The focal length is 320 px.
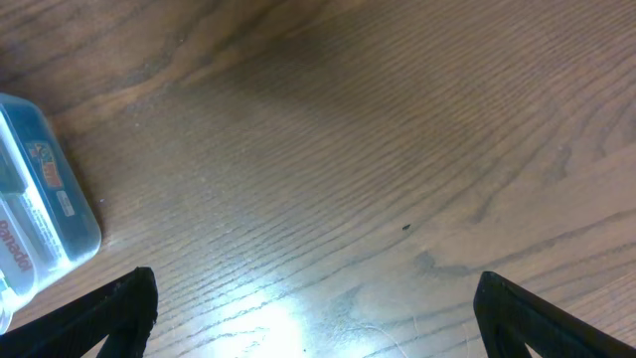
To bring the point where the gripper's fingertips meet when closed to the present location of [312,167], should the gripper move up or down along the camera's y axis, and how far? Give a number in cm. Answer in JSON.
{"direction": "up", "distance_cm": 4.2}

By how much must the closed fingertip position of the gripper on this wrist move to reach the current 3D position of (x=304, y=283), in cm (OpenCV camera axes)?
(-0.7, 4.2, 13.8)

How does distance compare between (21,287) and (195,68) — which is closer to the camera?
(21,287)

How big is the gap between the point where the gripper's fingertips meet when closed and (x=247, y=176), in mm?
140

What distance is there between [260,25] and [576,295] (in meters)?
0.315

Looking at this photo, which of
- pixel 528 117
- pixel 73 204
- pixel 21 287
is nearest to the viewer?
pixel 21 287

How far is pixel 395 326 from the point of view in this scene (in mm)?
241

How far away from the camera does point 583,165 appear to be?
24.4cm

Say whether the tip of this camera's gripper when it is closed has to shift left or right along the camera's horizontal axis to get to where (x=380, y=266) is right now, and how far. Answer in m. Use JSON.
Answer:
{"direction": "right", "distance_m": 0.048}

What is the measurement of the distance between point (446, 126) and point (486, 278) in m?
0.162

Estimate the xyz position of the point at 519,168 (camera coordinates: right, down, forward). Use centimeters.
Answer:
(15.3, -0.7, 23.9)

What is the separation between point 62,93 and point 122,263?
0.388 ft

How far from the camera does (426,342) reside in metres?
0.245

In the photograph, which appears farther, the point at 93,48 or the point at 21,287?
the point at 93,48

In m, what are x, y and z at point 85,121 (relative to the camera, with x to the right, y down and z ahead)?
(-0.151, -0.037, 0.210)

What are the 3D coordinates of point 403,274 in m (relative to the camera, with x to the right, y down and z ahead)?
(0.066, 0.072, 0.239)

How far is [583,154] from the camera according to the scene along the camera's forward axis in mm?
243

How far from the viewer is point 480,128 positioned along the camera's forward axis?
234mm

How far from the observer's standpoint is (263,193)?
0.224 m

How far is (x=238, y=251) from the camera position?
22.6 cm

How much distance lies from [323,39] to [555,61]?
0.172m

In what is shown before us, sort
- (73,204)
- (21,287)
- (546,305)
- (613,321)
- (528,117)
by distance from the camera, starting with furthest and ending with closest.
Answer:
(613,321) → (528,117) → (73,204) → (21,287) → (546,305)

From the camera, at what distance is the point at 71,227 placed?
0.635 feet

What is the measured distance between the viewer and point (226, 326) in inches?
9.05

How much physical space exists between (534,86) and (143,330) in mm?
277

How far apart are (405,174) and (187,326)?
0.190m

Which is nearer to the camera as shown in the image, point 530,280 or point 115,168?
point 115,168
